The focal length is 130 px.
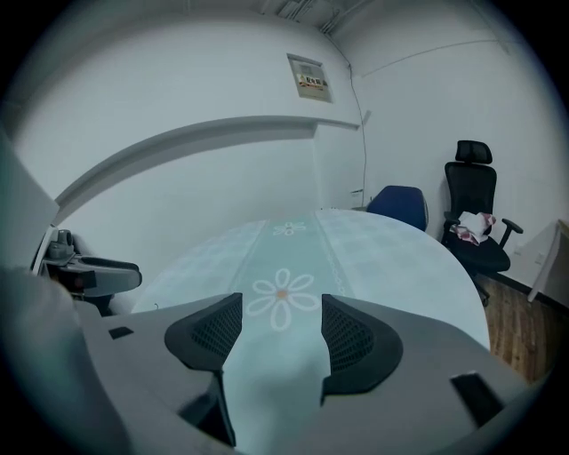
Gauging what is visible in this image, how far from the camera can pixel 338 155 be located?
121.4 centimetres

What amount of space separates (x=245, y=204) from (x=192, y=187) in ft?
1.37

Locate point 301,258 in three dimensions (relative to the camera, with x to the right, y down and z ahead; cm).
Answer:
(4.9, 8.7, 36.9)

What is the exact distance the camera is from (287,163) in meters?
1.10

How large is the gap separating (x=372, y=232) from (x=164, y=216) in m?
1.22

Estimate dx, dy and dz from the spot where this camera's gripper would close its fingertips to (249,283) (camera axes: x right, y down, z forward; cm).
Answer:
(-7.9, 8.4, 20.4)

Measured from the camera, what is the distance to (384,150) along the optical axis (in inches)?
43.86

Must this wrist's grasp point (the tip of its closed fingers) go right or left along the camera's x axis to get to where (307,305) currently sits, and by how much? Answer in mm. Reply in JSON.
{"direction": "right", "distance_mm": 49}

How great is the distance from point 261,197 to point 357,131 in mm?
1323

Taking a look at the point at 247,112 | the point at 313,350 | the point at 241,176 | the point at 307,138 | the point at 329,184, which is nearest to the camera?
the point at 313,350

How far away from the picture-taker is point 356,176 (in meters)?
1.34

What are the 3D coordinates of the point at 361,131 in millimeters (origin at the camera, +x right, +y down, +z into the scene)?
(885, -1096, 1222)

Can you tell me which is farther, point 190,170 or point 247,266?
point 190,170

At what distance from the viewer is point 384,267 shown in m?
0.26

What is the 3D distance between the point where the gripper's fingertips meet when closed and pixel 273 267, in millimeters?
252

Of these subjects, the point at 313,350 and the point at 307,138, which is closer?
the point at 313,350

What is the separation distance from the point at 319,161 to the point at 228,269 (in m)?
1.24

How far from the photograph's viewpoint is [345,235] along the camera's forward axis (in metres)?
0.43

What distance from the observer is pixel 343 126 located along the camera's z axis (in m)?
1.14

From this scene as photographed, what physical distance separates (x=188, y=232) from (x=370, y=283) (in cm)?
110.3

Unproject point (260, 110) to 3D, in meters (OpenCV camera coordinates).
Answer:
(-0.163, -0.818, 0.757)

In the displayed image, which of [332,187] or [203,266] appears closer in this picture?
[203,266]

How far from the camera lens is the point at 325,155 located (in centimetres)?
117.9

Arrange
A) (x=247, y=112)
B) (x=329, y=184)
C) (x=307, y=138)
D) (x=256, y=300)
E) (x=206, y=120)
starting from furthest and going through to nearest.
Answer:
(x=329, y=184) → (x=307, y=138) → (x=247, y=112) → (x=206, y=120) → (x=256, y=300)

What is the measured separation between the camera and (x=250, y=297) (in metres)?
0.27

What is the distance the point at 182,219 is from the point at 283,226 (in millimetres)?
762

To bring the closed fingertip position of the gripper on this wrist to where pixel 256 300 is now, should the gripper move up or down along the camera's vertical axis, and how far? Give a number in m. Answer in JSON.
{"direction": "down", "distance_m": 0.099}
